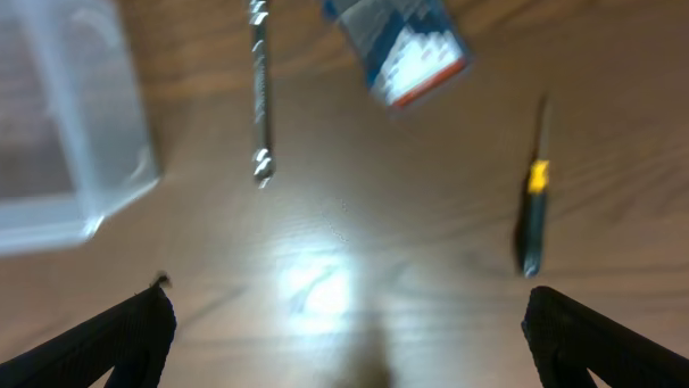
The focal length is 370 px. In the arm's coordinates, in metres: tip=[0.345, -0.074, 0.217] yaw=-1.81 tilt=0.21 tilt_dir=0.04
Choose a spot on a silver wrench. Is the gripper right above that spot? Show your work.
Silver wrench: pixel (264, 158)
Where the gripper would land: (363, 162)
Offset right in the image ≈ -0.087 m
Offset up in the image ≈ 0.002 m
Image right, in the arm's axes = (cos(yaw), sin(yaw)) = (cos(-1.81), sin(-1.81)) = (-0.237, -0.972)
Image up, in the arm's axes = (-sin(yaw), cos(yaw)) = (0.972, -0.237)
Move = offset right × image right + offset up × image up = -0.087 × (-0.237, -0.972) + 0.002 × (0.972, -0.237) = (0.023, 0.084) m
New position = tip + move = (0.345, -0.074) + (0.023, 0.084) = (0.368, 0.010) m
Distance to move = √(0.023² + 0.084²) = 0.087 m
Lined up (within 0.02 m)? 0.087 ≥ 0.02, so no
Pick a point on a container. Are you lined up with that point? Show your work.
Container: pixel (100, 175)
Where the gripper would land: (363, 162)
Offset right in the image ≈ -0.174 m
Offset up in the image ≈ 0.004 m
Image right, in the arm's axes = (cos(yaw), sin(yaw)) = (cos(-1.81), sin(-1.81)) = (-0.237, -0.972)
Image up, in the arm's axes = (-sin(yaw), cos(yaw)) = (0.972, -0.237)
Move = offset right × image right + offset up × image up = -0.174 × (-0.237, -0.972) + 0.004 × (0.972, -0.237) = (0.045, 0.168) m
New position = tip + move = (0.345, -0.074) + (0.045, 0.168) = (0.390, 0.094) m
Distance to move = √(0.045² + 0.168²) = 0.174 m
Lined up (within 0.02 m)? 0.174 ≥ 0.02, so no
